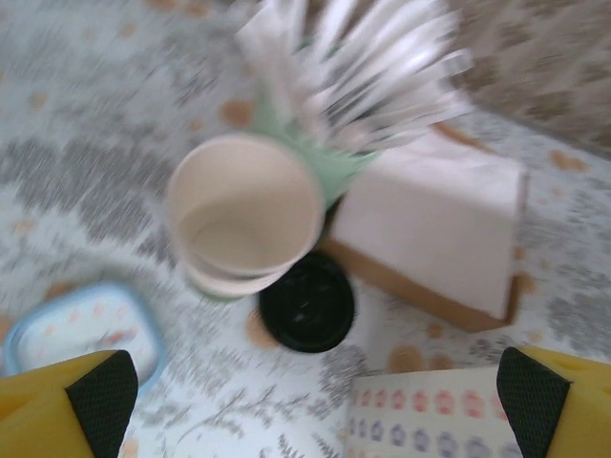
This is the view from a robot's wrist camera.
Is the gripper going to be short of the black lid at <307, 302> even after moving 440 millimeters in the direction it points? (Y/N) Answer: N
Left or right of the claw is the small blue dish at <86, 329>? Answer: Hmm, left.
How deep is the small blue dish at <86, 329> relative to the fingertips, in the gripper's pointing direction? Answer: 143 millimeters forward.
distance left right from fingers to the black lid at <307, 302>? Answer: 3 millimeters to the left to line up with the black lid at <307, 302>.
